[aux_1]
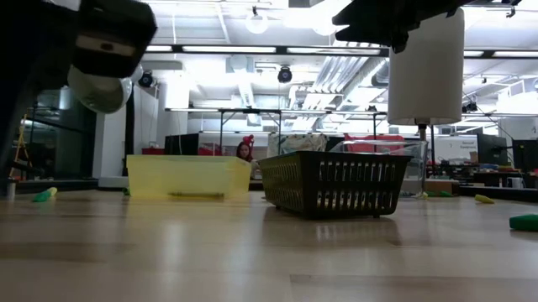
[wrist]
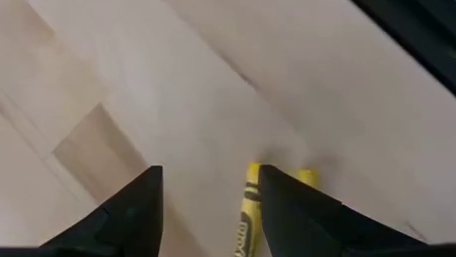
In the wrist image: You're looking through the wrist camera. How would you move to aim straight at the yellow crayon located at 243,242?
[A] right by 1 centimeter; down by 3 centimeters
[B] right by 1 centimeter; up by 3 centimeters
A
